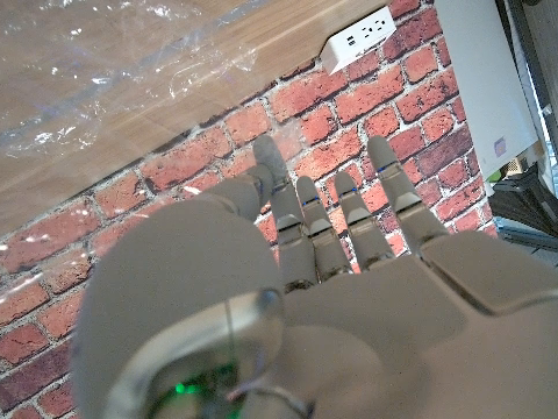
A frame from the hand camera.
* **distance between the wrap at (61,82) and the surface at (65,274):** 17.2 in
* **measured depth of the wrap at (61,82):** 9.8 in
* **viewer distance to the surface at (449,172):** 24.7 in
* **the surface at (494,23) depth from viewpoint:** 49.0 in
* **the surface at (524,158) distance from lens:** 53.5 in
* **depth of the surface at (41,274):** 21.8 in
